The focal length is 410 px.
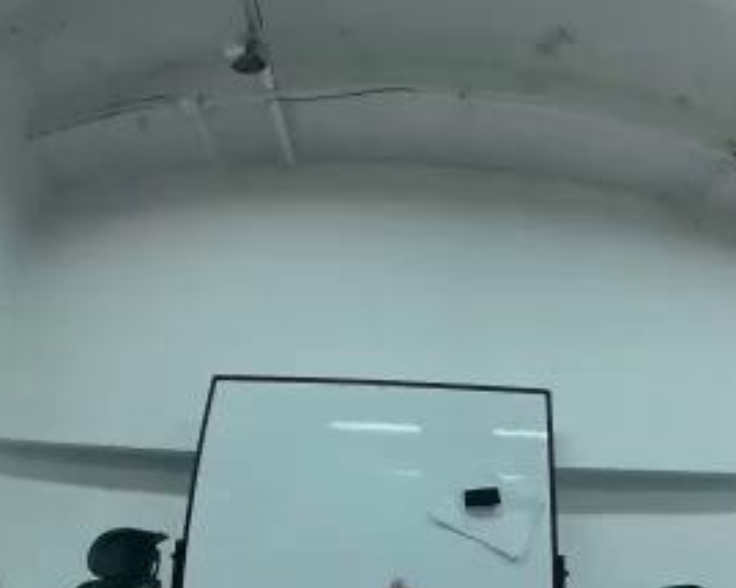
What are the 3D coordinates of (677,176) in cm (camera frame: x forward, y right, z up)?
(191.9, 158.8, 75.6)

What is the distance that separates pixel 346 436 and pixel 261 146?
1.708m

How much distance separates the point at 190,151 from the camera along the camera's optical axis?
7.952 ft

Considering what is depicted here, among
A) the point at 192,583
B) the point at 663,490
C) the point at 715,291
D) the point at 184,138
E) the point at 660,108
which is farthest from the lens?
the point at 184,138

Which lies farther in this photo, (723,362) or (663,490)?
(723,362)

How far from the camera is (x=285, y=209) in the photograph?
2162 millimetres

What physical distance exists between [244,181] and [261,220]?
34.7 centimetres

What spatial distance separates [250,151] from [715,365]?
8.359 feet

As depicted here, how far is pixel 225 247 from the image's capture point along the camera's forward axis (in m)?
2.053

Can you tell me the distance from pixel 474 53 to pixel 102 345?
6.893 feet

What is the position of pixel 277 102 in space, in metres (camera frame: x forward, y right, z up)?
(2.046, -0.437, 0.905)

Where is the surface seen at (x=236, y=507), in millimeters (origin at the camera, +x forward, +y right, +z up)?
(1179, -438, -626)

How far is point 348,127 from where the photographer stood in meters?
2.200

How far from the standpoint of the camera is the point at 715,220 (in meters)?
1.950

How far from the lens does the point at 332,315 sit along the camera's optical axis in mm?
1729

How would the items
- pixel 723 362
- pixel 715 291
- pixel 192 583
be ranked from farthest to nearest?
pixel 715 291, pixel 723 362, pixel 192 583

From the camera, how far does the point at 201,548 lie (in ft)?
3.659

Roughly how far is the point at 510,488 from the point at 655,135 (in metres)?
1.775

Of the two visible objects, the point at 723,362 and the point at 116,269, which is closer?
the point at 723,362

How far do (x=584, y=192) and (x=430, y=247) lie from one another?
0.937m

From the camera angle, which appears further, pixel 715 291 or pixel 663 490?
pixel 715 291

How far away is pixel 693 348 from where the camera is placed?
4.780ft

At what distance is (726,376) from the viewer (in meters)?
1.357
